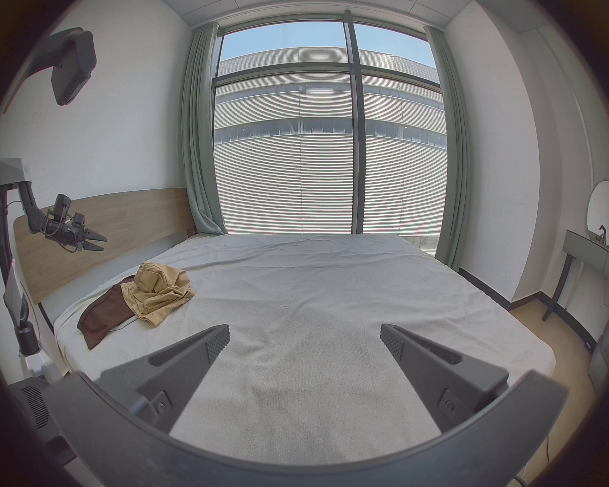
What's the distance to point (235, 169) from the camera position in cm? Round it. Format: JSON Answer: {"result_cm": 140}
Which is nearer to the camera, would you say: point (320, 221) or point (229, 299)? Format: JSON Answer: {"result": "point (229, 299)"}
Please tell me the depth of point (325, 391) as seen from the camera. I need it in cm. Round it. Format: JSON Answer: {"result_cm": 26}
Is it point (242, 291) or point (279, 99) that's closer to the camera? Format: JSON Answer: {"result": "point (242, 291)"}
